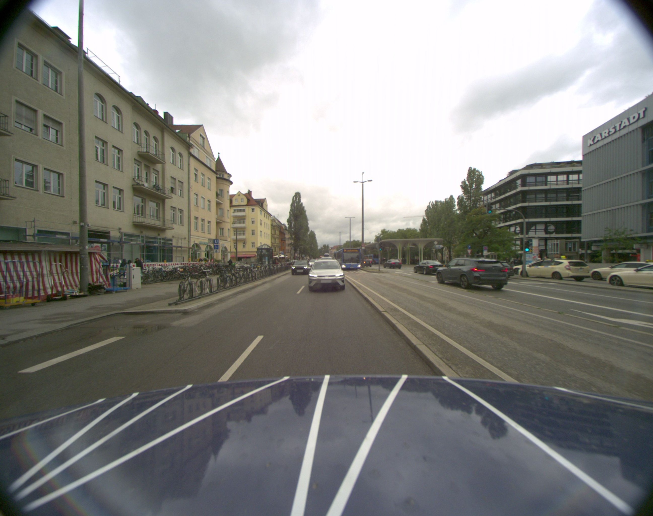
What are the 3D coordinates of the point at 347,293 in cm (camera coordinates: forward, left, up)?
(1092, -93, -158)

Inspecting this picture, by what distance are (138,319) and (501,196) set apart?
74.8 meters

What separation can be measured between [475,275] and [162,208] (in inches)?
1327

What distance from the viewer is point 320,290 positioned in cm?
1230

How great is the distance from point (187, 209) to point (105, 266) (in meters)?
24.3

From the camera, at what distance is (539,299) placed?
9575 millimetres

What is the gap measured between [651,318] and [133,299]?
1790 cm

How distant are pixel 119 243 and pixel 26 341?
2100 cm

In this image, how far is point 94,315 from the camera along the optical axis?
7.11 meters

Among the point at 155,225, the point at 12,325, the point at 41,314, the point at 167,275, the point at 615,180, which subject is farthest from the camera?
the point at 615,180

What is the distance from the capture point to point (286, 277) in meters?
21.2

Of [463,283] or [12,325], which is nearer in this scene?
[12,325]

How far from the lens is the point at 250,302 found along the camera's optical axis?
30.5ft

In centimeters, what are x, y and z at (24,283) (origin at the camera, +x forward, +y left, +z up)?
(806, 1068, -81)

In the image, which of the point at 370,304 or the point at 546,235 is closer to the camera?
the point at 370,304

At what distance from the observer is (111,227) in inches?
847

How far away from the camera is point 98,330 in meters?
5.78

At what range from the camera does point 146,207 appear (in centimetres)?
2617

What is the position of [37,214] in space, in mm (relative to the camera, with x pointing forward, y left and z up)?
(16027, 20320, 3220)

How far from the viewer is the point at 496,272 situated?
10.0 m

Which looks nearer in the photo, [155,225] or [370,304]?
[370,304]

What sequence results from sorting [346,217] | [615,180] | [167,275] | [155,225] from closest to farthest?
[167,275], [155,225], [615,180], [346,217]

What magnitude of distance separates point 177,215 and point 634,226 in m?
58.6
